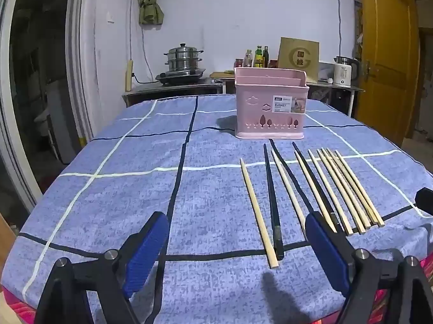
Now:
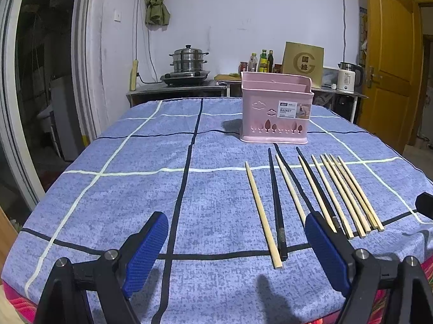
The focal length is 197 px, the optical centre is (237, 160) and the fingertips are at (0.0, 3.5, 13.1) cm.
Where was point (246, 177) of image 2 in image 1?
[241, 174]
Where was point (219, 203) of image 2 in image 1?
[213, 201]
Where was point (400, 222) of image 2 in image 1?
[401, 217]
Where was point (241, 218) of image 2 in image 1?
[235, 216]
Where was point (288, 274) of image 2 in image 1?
[284, 274]
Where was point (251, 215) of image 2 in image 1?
[246, 213]
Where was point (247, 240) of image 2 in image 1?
[242, 238]
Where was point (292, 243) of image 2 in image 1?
[288, 241]
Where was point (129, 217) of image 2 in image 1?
[122, 218]
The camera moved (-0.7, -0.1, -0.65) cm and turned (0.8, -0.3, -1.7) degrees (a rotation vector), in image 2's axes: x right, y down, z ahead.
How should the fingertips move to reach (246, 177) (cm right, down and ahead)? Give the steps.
In image 1: (241, 174)
Lens distortion: small
With the camera's turn undone = (241, 174) rotated by (-0.8, 0.3, 1.7) degrees = (242, 177)
Shift in x = 242 - 246 = -4 px, too small to triangulate
Depth ≈ 29.0 cm
Right of the camera = (x - centre x) × depth / focal length = (246 - 237) × 29.0 / 197 = 1.3 cm
Down from the camera = (y - centre y) × depth / focal length = (177 - 160) × 29.0 / 197 = 2.5 cm
From the fingertips = (right, down, depth) - fingertips = (1.3, 2.5, 29.0) - (0.0, 3.5, 13.1) = (1.3, -1.0, 15.9) cm
Between the fingers? no
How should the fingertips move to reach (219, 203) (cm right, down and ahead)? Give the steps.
In image 1: (213, 201)
Lens distortion: small
With the camera's turn undone = (213, 201) rotated by (-0.8, 0.3, 1.7) degrees = (213, 203)
Shift in x = 213 - 219 = -6 px, too small to triangulate
Depth ≈ 23.8 cm
Right of the camera ≈ -2.3 cm
Down from the camera ≈ 5.4 cm
From the fingertips = (right, down, depth) - fingertips = (-2.3, 5.4, 23.8) - (0.0, 3.5, 13.1) = (-2.3, 1.9, 10.7) cm
Between the fingers? no
